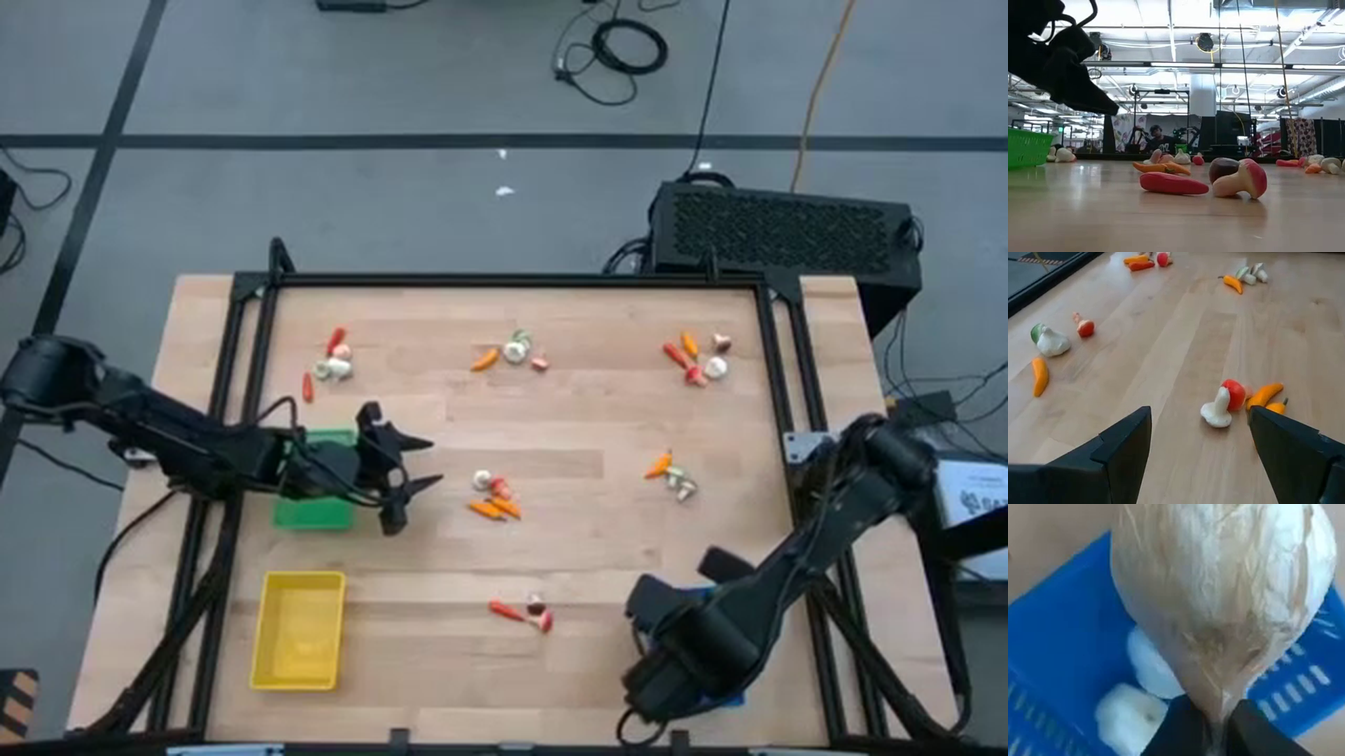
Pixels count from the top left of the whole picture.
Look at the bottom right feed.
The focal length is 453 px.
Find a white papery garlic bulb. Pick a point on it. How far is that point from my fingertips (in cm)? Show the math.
Where the fingertips would meet: pixel (1226, 717), depth ≈ 10.9 cm
White papery garlic bulb: pixel (1220, 563), depth ≈ 8.9 cm
Ahead = object depth - fingertip depth = 8.9 - 10.9 = -2.0 cm
Right of the fingertips ≈ -0.3 cm
Down from the fingertips ≈ -3.4 cm
Distance = √(ahead² + right² + down²) = √((-2.0)² + (-0.3)² + (-3.4)²) = 4.0 cm
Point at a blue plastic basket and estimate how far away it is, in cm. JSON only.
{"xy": [1035, 721], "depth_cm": 21.3}
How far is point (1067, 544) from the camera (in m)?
0.201
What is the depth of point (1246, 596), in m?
0.090
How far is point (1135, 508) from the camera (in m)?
0.097
